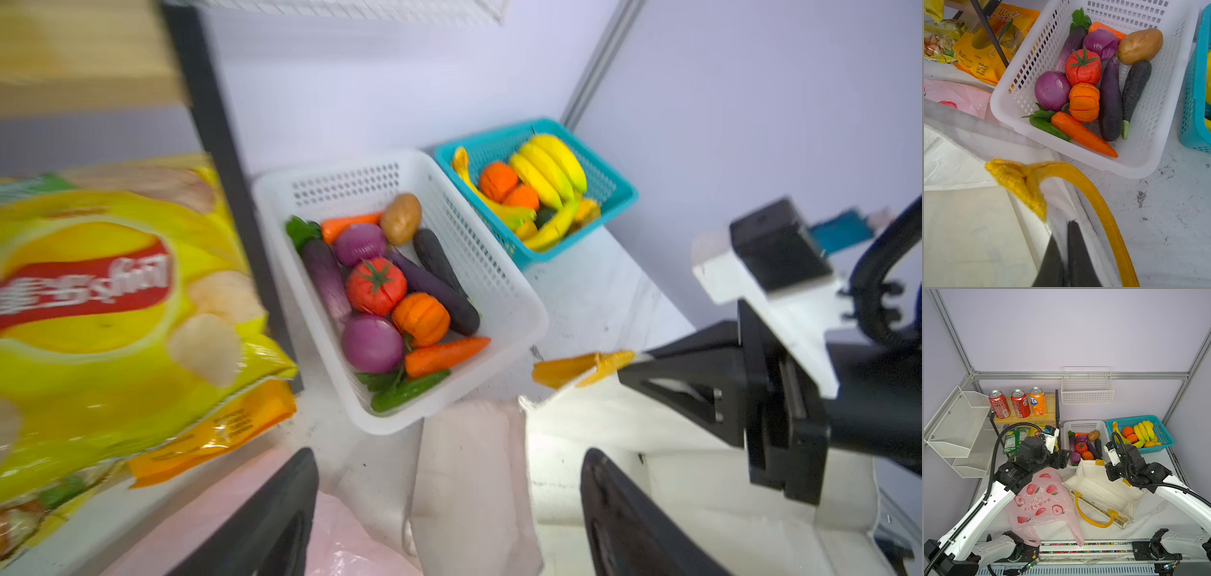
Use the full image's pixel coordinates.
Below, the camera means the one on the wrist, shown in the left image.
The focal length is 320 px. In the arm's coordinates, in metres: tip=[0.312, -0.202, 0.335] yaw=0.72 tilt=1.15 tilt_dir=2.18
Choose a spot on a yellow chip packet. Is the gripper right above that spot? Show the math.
Yellow chip packet: pixel (99, 299)
Going straight down, the gripper lands at: (375, 534)
Offset right in the image ≈ -0.182 m
Offset up in the image ≈ 0.091 m
Image right, in the arm's axes = (cos(yaw), sin(yaw)) = (cos(0.72), sin(0.72)) = (0.752, 0.659)
Image up, in the arm's axes = (-sin(yaw), cos(yaw)) = (-0.659, 0.752)
Move = offset right × image right + offset up × image up = -0.182 × (0.752, 0.659) + 0.091 × (-0.659, 0.752) = (-0.197, -0.052) m
New position = tip + move = (0.312, -0.202) + (-0.197, -0.052) = (0.115, -0.254) m
Distance to move = √((-0.197)² + (-0.052)²) = 0.204 m
Lined up (within 0.02 m)? 0.204 ≥ 0.02, so no
